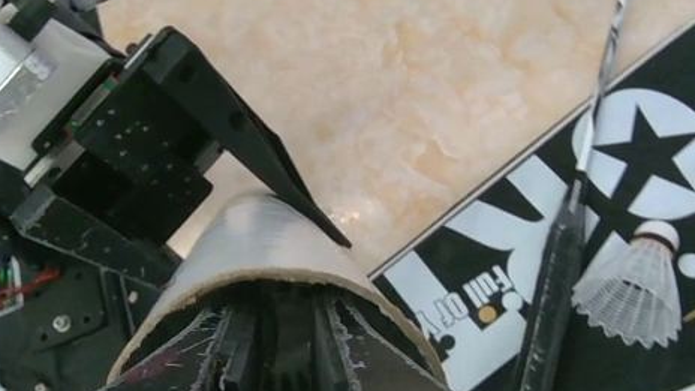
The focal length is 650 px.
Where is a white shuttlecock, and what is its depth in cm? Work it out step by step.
Pixel: (628, 288)
Edge pixels: (573, 288), (675, 284)
Size in pixels = sqrt((675 - 573)^2 + (288 - 284)^2) = 102 px
True size ≈ 6.2 cm
Distance from the camera = focal length * true size / size in pixels = 650 * 6.2 / 102 = 39.5 cm
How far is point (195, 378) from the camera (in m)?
0.085
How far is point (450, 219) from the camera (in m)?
0.481
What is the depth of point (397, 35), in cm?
57.2
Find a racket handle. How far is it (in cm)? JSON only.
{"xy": [562, 262], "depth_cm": 43.3}
